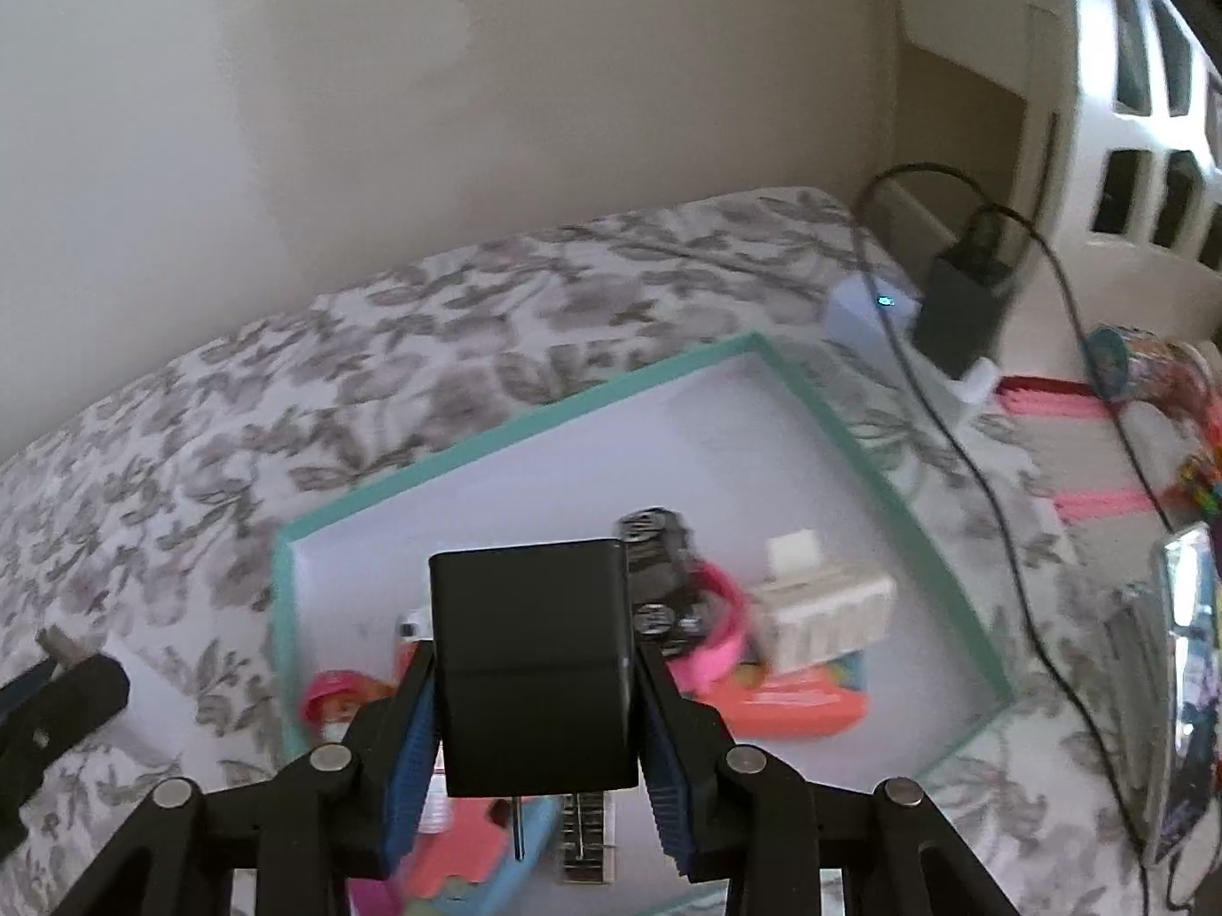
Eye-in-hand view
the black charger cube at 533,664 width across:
0.038 metres
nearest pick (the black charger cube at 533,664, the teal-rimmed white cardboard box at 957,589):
the black charger cube
